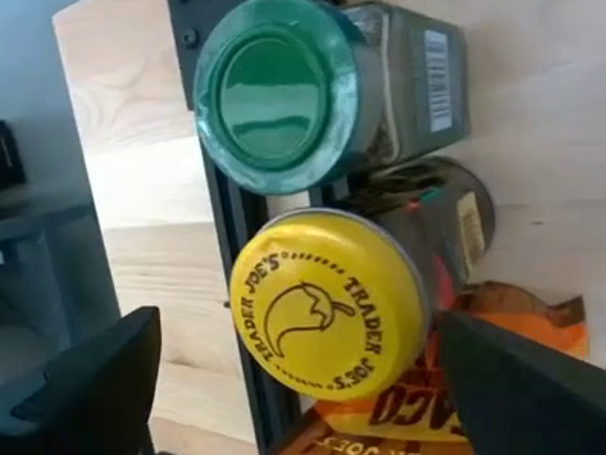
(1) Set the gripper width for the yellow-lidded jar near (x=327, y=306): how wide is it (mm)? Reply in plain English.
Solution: The yellow-lidded jar near (x=327, y=306): about 46 mm.
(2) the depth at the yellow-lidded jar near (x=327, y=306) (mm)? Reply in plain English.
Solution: I'd estimate 112 mm.
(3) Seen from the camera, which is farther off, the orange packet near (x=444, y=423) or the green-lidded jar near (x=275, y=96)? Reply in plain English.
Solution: The more distant is the orange packet.
